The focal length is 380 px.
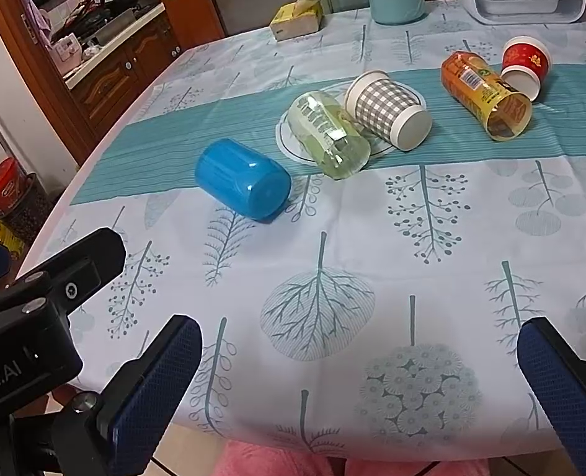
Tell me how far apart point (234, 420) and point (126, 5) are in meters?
2.831

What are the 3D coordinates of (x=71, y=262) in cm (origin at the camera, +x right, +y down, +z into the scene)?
(-9.8, 1.2, 14.6)

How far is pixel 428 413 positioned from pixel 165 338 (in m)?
0.269

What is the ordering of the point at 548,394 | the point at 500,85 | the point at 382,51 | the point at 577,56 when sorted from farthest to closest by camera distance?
the point at 382,51
the point at 577,56
the point at 500,85
the point at 548,394

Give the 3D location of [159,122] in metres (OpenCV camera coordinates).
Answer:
(-0.326, -0.266, 0.841)

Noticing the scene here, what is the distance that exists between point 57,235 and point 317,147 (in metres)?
0.579

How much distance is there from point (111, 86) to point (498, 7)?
2055mm

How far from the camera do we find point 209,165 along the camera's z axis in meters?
0.512

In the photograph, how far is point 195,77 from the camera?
95.4 centimetres

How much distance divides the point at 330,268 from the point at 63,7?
2.962 metres

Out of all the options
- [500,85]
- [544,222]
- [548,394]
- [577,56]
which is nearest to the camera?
[548,394]

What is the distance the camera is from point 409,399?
0.307 meters

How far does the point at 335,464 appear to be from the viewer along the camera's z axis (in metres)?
0.425

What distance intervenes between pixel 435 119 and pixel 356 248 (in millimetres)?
261

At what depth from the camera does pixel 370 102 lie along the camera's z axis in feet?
1.611

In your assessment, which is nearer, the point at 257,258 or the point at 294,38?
the point at 257,258

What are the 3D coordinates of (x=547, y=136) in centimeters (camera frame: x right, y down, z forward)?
(35.7, -14.3, 43.8)

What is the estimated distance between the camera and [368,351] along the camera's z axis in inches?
13.77

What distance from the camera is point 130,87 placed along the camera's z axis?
2103 mm

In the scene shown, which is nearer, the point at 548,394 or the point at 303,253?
the point at 548,394

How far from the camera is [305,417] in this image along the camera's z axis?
330 millimetres

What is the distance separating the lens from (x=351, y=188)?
1.622 ft

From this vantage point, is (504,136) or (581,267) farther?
(504,136)
